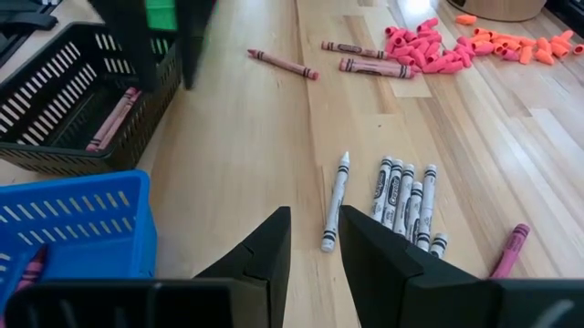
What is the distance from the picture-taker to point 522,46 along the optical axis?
1.204 feet

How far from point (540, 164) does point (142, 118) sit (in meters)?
0.34

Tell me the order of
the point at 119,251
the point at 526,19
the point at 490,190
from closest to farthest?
the point at 119,251, the point at 490,190, the point at 526,19

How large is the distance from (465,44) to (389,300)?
40.0 cm

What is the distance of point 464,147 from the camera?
273 mm

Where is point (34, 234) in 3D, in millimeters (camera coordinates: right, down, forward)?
(-164, 44, 189)

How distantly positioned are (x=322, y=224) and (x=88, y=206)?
0.15 m

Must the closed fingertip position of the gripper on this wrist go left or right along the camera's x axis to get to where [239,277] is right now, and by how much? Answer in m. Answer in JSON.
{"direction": "left", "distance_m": 0.020}

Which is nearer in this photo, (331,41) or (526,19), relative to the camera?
(331,41)

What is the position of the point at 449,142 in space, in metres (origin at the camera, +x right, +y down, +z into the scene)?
(0.150, -0.022, 0.277)

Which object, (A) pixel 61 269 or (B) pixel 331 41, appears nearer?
(A) pixel 61 269

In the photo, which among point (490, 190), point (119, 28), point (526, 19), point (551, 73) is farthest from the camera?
point (526, 19)

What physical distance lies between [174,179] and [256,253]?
0.19 metres

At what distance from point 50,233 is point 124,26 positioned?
0.14m

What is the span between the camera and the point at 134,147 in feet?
0.76

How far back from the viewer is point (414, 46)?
0.36 meters

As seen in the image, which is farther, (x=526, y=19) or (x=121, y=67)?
(x=526, y=19)

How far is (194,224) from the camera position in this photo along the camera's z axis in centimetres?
21.7

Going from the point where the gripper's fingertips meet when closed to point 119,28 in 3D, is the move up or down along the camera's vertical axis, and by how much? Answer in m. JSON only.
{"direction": "up", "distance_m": 0.100}

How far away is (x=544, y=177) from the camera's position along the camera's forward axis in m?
0.26

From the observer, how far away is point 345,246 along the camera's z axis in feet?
0.31

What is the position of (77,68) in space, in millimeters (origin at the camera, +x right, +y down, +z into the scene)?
(-204, -93, 282)

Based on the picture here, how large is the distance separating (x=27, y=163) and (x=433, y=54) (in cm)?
40.8

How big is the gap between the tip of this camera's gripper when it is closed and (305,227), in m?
0.11

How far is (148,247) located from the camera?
0.562 feet

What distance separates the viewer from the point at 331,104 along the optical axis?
0.993 ft

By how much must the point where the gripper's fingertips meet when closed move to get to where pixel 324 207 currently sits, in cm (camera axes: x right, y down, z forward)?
(1.6, 1.4, 12.1)
